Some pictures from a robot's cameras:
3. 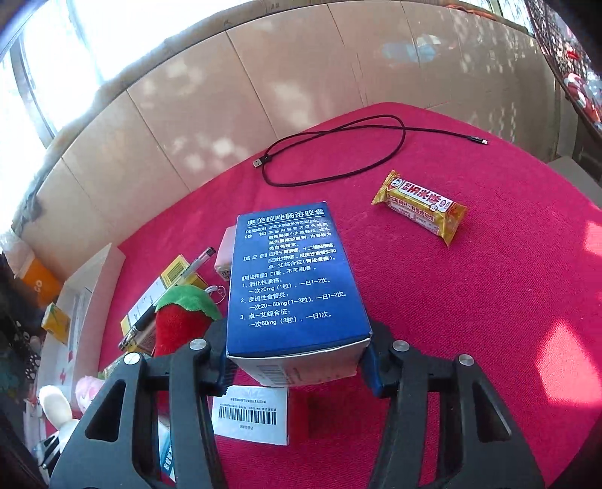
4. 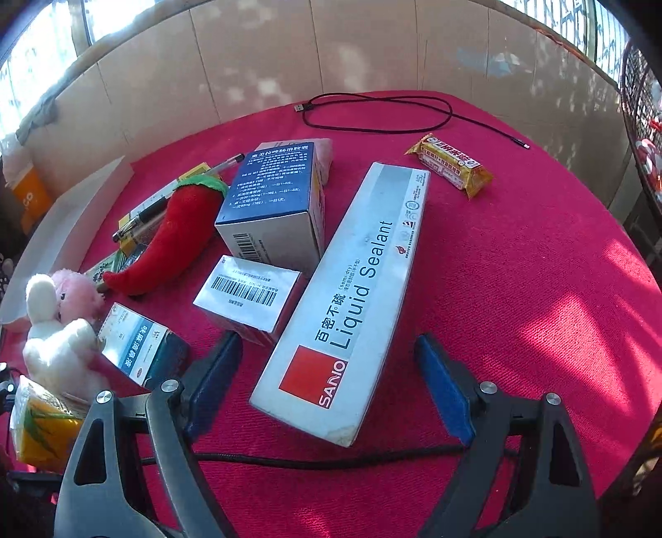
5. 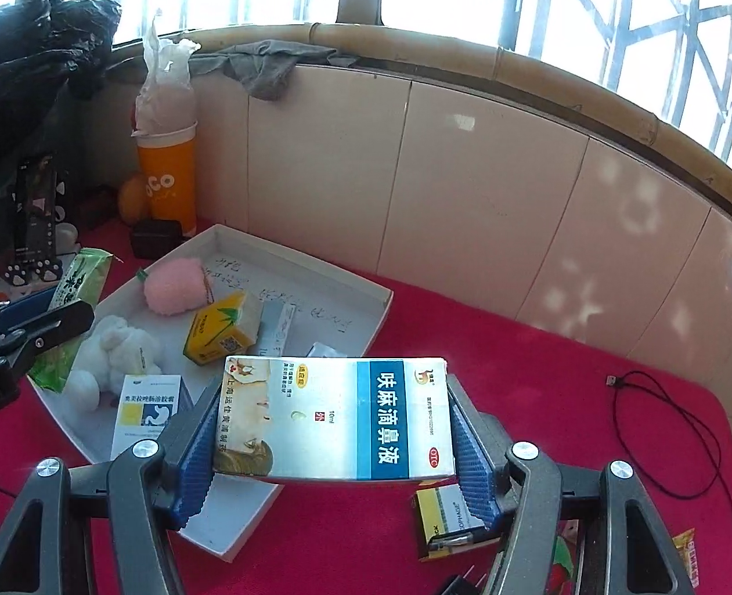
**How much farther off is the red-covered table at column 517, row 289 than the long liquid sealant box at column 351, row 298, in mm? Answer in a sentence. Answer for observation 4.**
How much farther the red-covered table at column 517, row 289 is than the long liquid sealant box at column 351, row 298 from the camera: 21 millimetres.

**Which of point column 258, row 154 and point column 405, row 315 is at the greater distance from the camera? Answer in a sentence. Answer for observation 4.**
Comparing how far point column 258, row 154 and point column 405, row 315 are from the camera, the farther is point column 258, row 154.

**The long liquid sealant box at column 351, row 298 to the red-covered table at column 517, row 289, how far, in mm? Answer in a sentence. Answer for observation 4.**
Taking depth into account, the long liquid sealant box at column 351, row 298 and the red-covered table at column 517, row 289 are 111 millimetres apart.

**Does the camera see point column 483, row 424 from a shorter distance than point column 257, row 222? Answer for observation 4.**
yes

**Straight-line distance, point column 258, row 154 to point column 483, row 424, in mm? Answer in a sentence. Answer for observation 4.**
Point column 258, row 154 and point column 483, row 424 are 186 millimetres apart.

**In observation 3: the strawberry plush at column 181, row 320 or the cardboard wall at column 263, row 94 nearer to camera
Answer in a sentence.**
In the comparison between the strawberry plush at column 181, row 320 and the cardboard wall at column 263, row 94, the closer to the camera is the strawberry plush.

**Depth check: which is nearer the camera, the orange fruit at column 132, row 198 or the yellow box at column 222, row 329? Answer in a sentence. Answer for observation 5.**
Of the orange fruit at column 132, row 198 and the yellow box at column 222, row 329, nearest the camera position is the yellow box.

